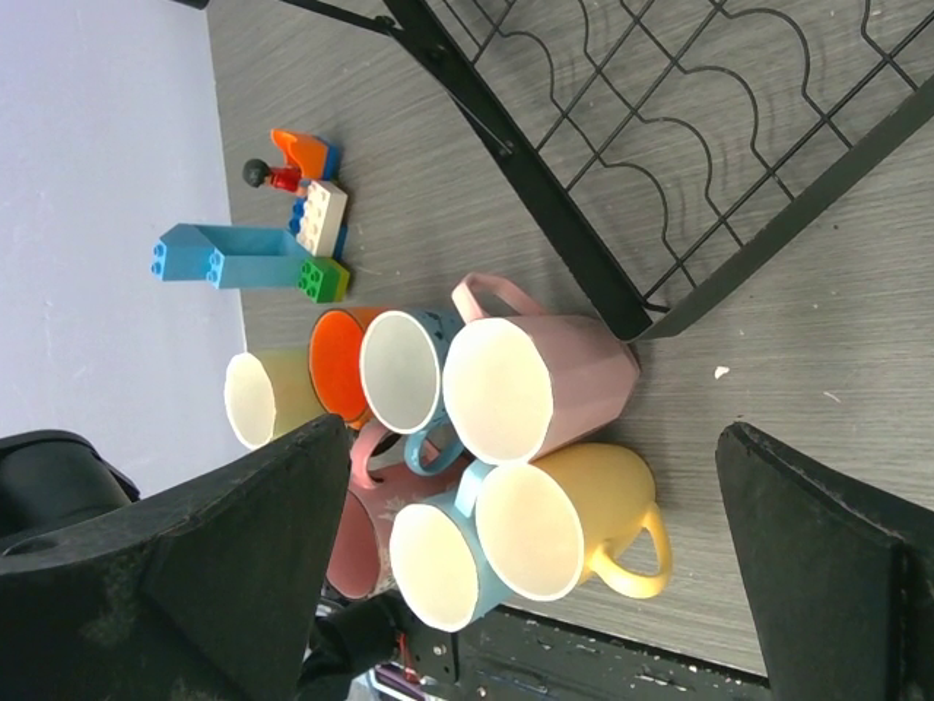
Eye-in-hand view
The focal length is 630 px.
[request] To bring the yellow mug near column 566, row 510 to the orange mug near column 343, row 324, should the robot move it toward the left or the right side of the image?
Options: right | left
[reply] left
[request] Imagine sliding the pink mug near column 540, row 371 to where the yellow mug near column 566, row 510 is: how far left/right, up/down and forward/back does it go, by the camera's axes?
Options: right: 1.4 centimetres; up: 7.6 centimetres; forward: 1.0 centimetres | right: 1.4 centimetres; down: 7.6 centimetres; forward: 1.0 centimetres
[reply] right: 1.4 centimetres; down: 7.6 centimetres; forward: 1.0 centimetres
[request] To end up at the orange mug near column 343, row 324, does the pink mug near column 540, row 371 have to move farther from the camera or closer to it?
Options: closer | farther
[reply] farther
[request] To put the orange mug near column 343, row 324 at the yellow mug near column 566, row 510, which way in the frame must it move? Answer with up or down.
Options: up | down
[reply] down
